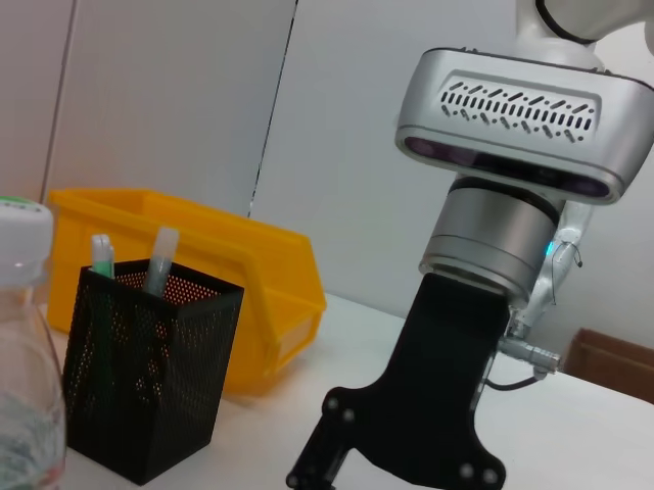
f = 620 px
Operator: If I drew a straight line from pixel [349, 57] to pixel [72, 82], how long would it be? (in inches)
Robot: 16.7 in
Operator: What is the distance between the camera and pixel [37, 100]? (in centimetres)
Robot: 54.2 cm
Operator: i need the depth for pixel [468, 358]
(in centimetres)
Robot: 27.5 cm
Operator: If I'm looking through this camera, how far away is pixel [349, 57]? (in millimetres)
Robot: 878 mm
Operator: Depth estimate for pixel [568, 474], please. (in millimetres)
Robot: 509 mm
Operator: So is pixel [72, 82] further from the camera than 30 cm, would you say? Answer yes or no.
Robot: yes
